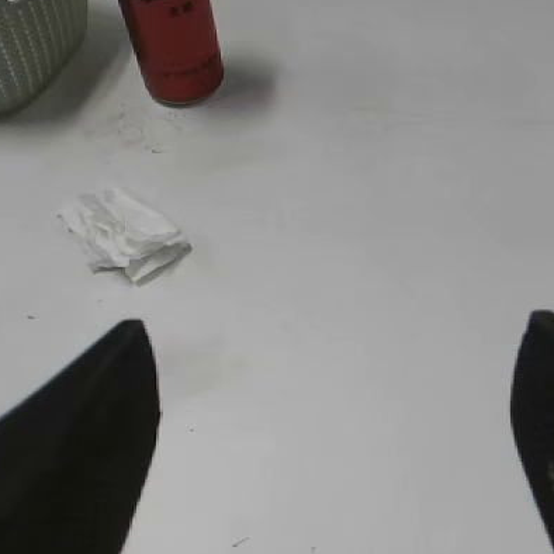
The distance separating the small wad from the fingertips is 28.6 cm.
